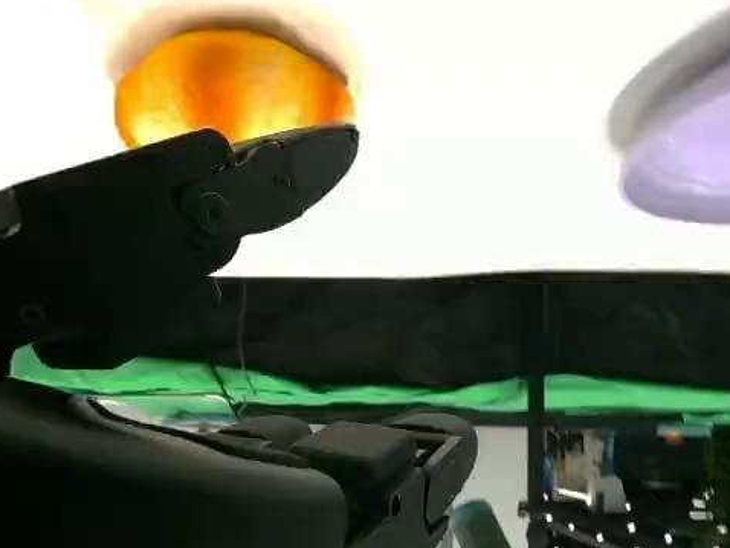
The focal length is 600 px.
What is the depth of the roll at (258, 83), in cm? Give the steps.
True span ≈ 9.5 cm
Edge pixels: (115, 90), (345, 80)
Span in pixels = √((345 − 115)² + (90 − 80)²) = 230 px
Depth = focal length × true span / span in pixels = 600 × 9.5 / 230 = 24.8 cm
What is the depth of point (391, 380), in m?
0.872
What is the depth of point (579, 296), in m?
0.866
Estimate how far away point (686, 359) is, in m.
0.882
